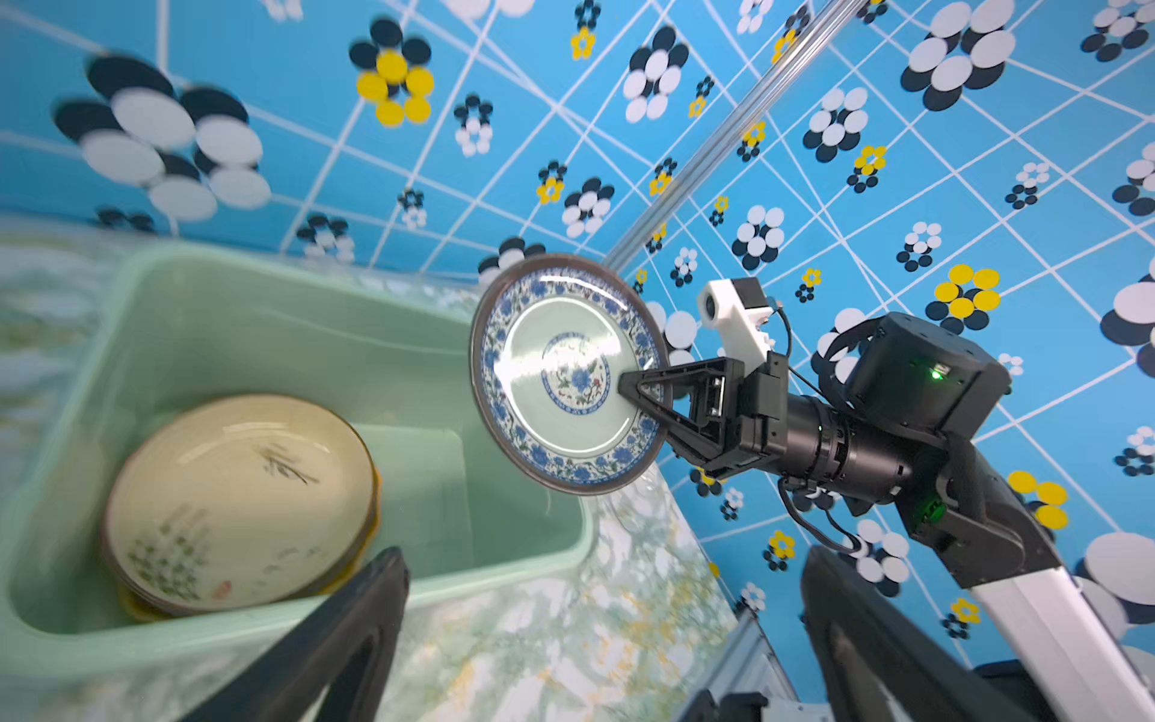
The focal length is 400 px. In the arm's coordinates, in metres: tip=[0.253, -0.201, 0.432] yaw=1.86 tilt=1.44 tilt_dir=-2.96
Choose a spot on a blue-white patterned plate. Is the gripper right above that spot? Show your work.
Blue-white patterned plate: pixel (563, 327)
Going straight down, the gripper lands: below the image
Offset right in the image ≈ 0.024 m
Offset up in the image ≈ 0.182 m
Image right, in the arm's axes = (cos(yaw), sin(yaw)) = (cos(1.86), sin(1.86)) = (-0.285, 0.958)
Image up, in the arm's axes = (-sin(yaw), cos(yaw)) = (-0.958, -0.285)
Move = offset right * image right + offset up * image up = 0.024 * (-0.285, 0.958) + 0.182 * (-0.958, -0.285) = (-0.181, -0.029) m
New position = tip + move = (0.253, -0.201) + (-0.181, -0.029) = (0.072, -0.230) m
Length of the move = sqrt((-0.181)^2 + (-0.029)^2) = 0.183 m
Lined up (within 0.02 m)? 0.183 >= 0.02, so no
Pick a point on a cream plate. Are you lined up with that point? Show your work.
Cream plate: pixel (242, 500)
Going straight down, the gripper lands: below the image
Offset right in the image ≈ -0.092 m
Offset up in the image ≈ 0.163 m
Image right, in the arm's axes = (cos(yaw), sin(yaw)) = (cos(1.86), sin(1.86)) = (-0.285, 0.958)
Image up, in the arm's axes = (-sin(yaw), cos(yaw)) = (-0.958, -0.285)
Move = offset right * image right + offset up * image up = -0.092 * (-0.285, 0.958) + 0.163 * (-0.958, -0.285) = (-0.130, -0.135) m
New position = tip + move = (0.253, -0.201) + (-0.130, -0.135) = (0.123, -0.336) m
Length of the move = sqrt((-0.130)^2 + (-0.135)^2) = 0.187 m
Lined up (within 0.02 m)? 0.187 >= 0.02, so no
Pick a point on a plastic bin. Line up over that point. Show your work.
Plastic bin: pixel (218, 322)
Going straight down, the gripper lands: below the image
Offset right in the image ≈ -0.181 m
Offset up in the image ≈ 0.237 m
Image right, in the arm's axes = (cos(yaw), sin(yaw)) = (cos(1.86), sin(1.86)) = (-0.285, 0.958)
Image up, in the arm's axes = (-sin(yaw), cos(yaw)) = (-0.958, -0.285)
Move = offset right * image right + offset up * image up = -0.181 * (-0.285, 0.958) + 0.237 * (-0.958, -0.285) = (-0.175, -0.241) m
New position = tip + move = (0.253, -0.201) + (-0.175, -0.241) = (0.078, -0.442) m
Length of the move = sqrt((-0.175)^2 + (-0.241)^2) = 0.298 m
Lined up before the move (within 0.02 m)? 0.298 >= 0.02, so no
